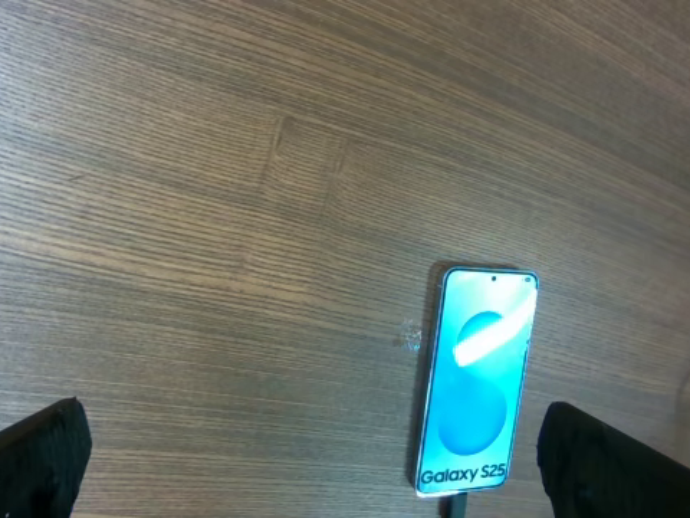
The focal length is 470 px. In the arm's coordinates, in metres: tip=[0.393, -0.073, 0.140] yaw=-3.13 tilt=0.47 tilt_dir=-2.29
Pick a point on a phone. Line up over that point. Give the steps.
Phone: pixel (488, 297)
Where the gripper would land: (222, 292)
Offset right in the picture ~ 0.159 m
Offset up in the picture ~ -0.010 m
Picture right, in the arm's axes = (cos(yaw), sin(yaw)) = (cos(-3.13), sin(-3.13)) = (-1.000, -0.012)
Picture up, in the arm's axes = (-sin(yaw), cos(yaw)) = (0.012, -1.000)
Move = offset right * picture right + offset up * picture up = 0.159 * (-1.000, -0.012) + (-0.010) * (0.012, -1.000) = (-0.159, 0.008) m
New position = tip + move = (0.393, -0.073) + (-0.159, 0.008) = (0.234, -0.065) m
Distance to move = sqrt((-0.159)**2 + 0.008**2) = 0.159 m
Already lined up (within 0.02 m)? 0.159 >= 0.02, so no
